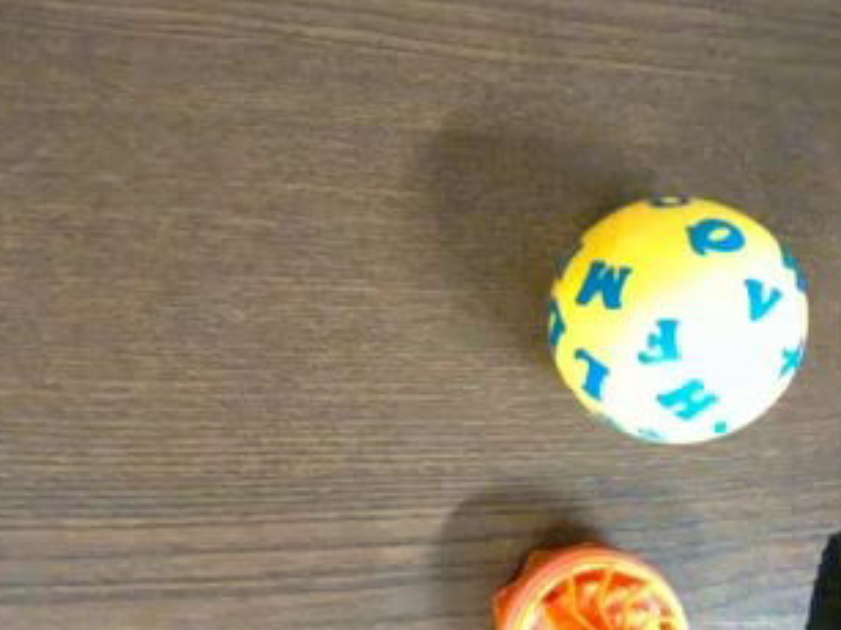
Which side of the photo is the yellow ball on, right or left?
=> Right.
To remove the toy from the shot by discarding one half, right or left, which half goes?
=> Right.
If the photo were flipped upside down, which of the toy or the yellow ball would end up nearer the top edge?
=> The toy.
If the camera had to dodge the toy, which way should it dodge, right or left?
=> Left.
